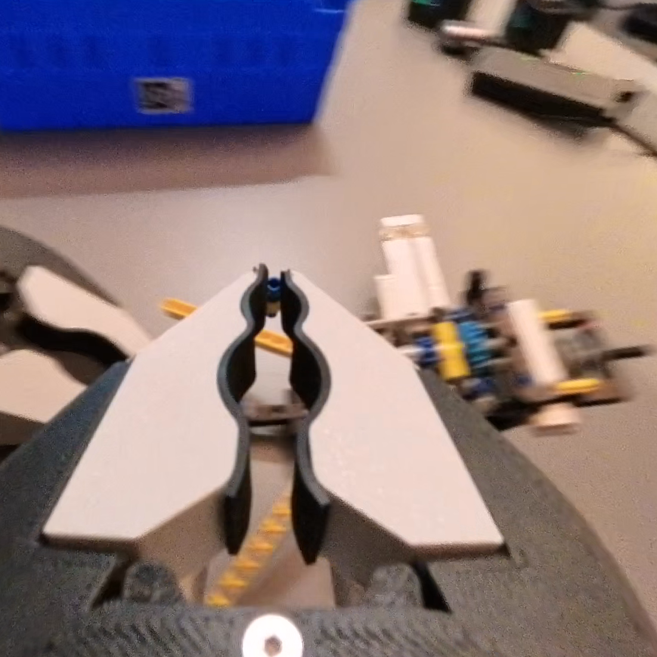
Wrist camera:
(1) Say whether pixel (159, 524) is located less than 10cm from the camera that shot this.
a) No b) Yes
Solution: b
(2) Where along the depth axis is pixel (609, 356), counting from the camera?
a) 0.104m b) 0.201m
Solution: b
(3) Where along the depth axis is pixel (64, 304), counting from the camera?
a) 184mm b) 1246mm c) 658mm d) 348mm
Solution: a
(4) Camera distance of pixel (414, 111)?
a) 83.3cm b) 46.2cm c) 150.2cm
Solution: b
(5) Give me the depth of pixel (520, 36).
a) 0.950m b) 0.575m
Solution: b
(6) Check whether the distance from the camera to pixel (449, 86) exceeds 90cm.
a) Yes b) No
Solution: b
